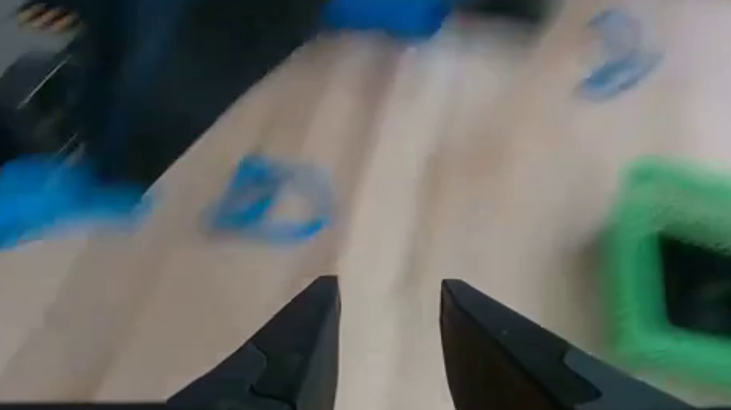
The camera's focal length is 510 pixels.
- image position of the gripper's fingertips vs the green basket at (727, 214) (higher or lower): Lower.
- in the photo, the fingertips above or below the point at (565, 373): Above.
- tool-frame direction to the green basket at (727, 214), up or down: Down.
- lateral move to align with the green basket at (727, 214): 21 cm to the right.
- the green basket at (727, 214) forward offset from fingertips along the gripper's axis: 18 cm.
